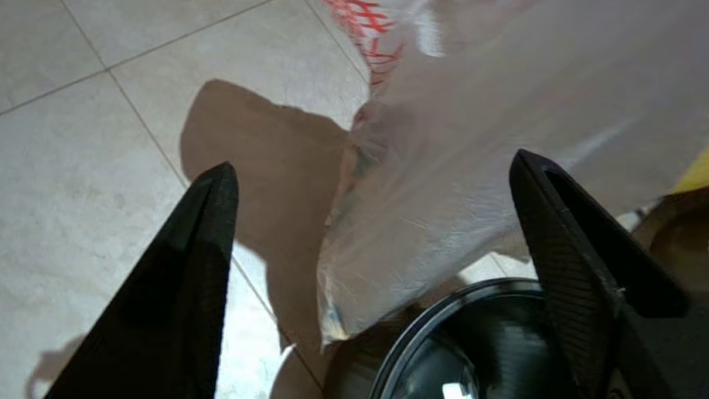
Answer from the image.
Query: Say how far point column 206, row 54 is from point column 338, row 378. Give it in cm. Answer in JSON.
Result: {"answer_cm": 45.5}
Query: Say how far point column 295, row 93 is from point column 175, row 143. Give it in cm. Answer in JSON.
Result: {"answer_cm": 18.1}
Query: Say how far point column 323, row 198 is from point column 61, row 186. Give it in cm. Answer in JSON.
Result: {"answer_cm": 31.8}
